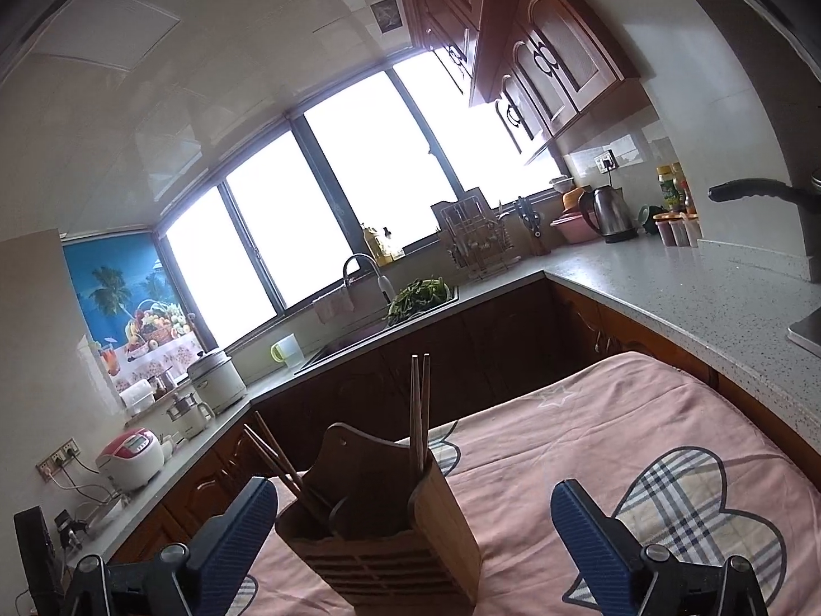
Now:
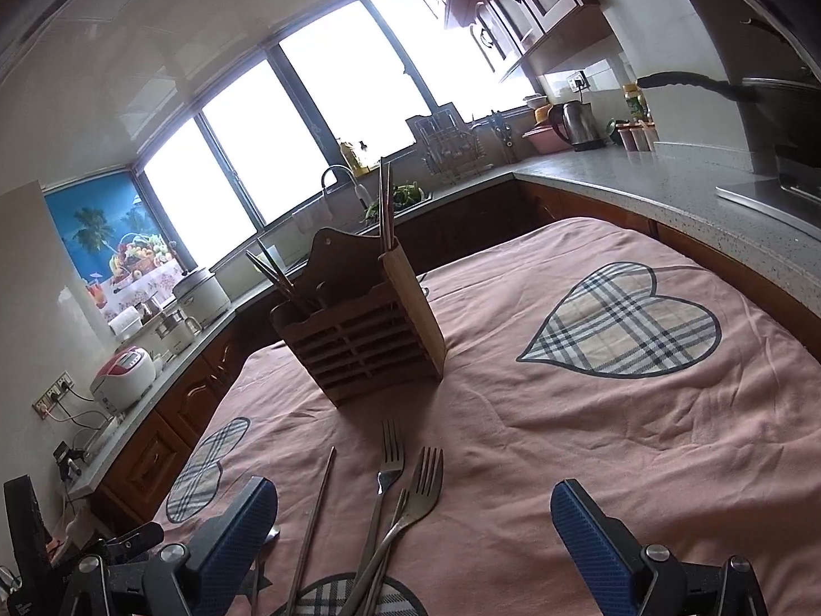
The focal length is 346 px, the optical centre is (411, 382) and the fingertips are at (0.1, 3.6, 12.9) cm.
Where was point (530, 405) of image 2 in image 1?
out of view
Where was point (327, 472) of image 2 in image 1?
out of view
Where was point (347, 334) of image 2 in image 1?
[367, 565]
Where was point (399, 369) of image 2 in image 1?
[425, 595]
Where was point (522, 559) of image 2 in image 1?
out of view
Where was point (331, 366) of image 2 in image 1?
[349, 581]
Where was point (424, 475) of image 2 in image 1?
out of view
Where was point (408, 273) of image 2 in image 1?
[443, 499]
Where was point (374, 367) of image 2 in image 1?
[398, 591]
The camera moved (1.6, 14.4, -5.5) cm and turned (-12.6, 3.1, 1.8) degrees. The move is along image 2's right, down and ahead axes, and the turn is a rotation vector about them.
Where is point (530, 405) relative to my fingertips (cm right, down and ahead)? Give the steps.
Match in image 1: out of view, so can't triangulate
Depth ≈ 26.8 cm
Right of the camera ≈ 9.6 cm
Down from the camera ≈ 1.9 cm
Offset = (right, down, depth) − fingertips = (9.6, 1.9, 26.8) − (0.1, 3.6, 12.9) = (9.5, -1.7, 13.9) cm
Is that point where the fingertips would close? no
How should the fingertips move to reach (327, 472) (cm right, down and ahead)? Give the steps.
Match in image 1: out of view, so can't triangulate
Depth ≈ 31.6 cm
Right of the camera ≈ -8.1 cm
Down from the camera ≈ 8.6 cm
Offset = (right, down, depth) − fingertips = (-8.1, 8.6, 31.6) − (0.1, 3.6, 12.9) = (-8.2, 5.0, 18.7) cm
Is that point where the fingertips would close? no
